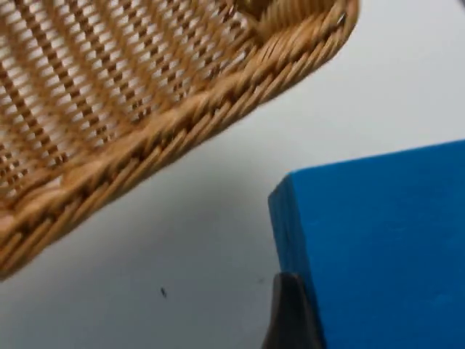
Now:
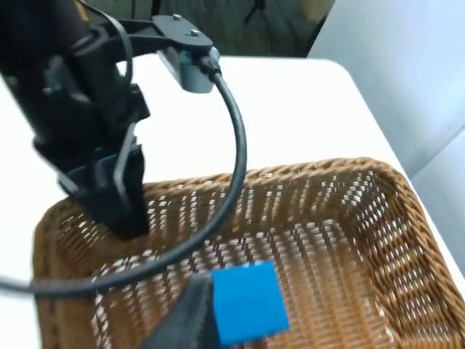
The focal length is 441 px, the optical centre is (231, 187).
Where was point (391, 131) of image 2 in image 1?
out of view
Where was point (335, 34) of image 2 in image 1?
out of view
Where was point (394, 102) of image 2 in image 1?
out of view
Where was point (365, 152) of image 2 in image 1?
out of view
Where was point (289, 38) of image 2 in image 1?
out of view
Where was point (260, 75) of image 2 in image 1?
out of view
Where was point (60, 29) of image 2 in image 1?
out of view
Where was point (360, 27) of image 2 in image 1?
out of view
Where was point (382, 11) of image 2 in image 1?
out of view
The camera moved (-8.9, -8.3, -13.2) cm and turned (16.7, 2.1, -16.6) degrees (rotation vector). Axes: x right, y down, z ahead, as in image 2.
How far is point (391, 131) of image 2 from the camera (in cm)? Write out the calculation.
In image 1: out of view, so can't triangulate
Depth ~ 78.9 cm
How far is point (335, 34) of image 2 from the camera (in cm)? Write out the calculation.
In image 1: out of view, so can't triangulate
Depth ~ 91.9 cm
